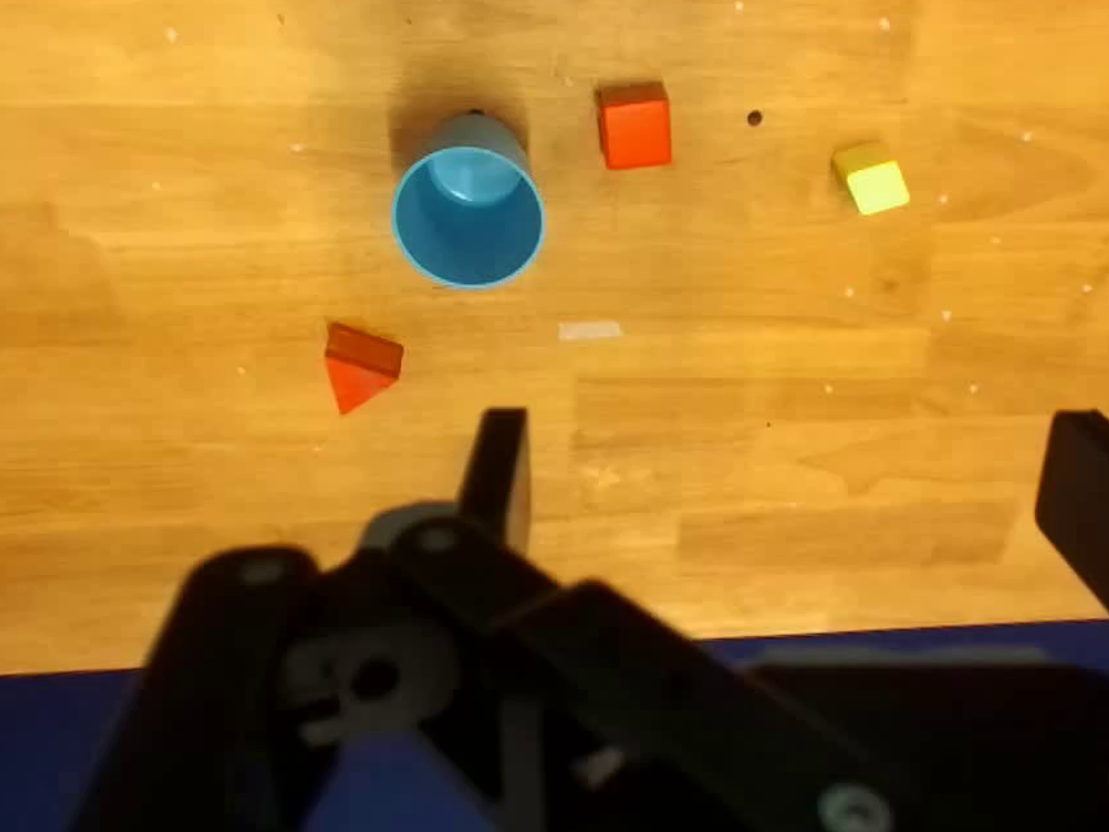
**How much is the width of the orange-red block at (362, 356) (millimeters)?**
45 millimeters

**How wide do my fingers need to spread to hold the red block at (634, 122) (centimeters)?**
3.9 centimeters

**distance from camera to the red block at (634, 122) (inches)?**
20.9 inches

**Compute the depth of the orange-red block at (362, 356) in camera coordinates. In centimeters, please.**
61.7 centimeters

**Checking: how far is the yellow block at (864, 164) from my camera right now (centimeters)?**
57.4 centimeters

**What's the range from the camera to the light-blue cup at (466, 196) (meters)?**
0.572 meters

